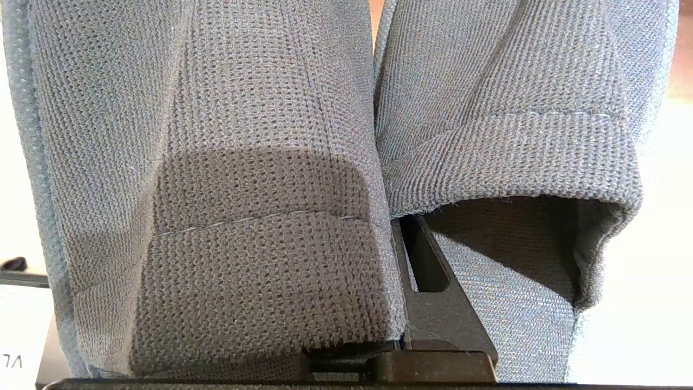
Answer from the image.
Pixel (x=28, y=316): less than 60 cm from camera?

yes

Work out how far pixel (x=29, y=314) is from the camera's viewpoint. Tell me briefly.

Somewhere near 33.7 cm.

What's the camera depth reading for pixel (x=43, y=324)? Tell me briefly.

About 33.8 cm.

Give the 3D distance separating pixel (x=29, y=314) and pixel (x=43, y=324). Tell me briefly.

My estimate is 1.6 cm.

